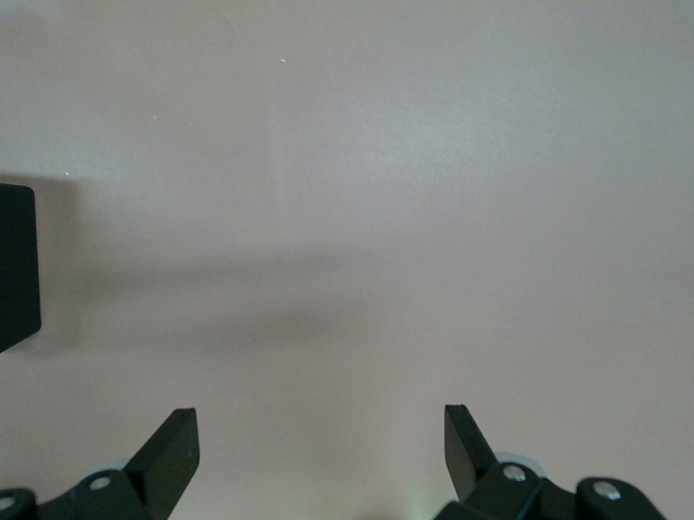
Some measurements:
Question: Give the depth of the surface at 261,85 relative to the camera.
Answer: approx. 583 mm

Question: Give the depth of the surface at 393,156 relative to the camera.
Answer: approx. 595 mm

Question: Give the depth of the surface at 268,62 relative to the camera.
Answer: approx. 577 mm

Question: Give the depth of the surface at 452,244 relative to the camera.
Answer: approx. 614 mm

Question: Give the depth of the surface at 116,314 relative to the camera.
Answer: approx. 646 mm

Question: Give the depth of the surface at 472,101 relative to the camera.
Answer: approx. 580 mm

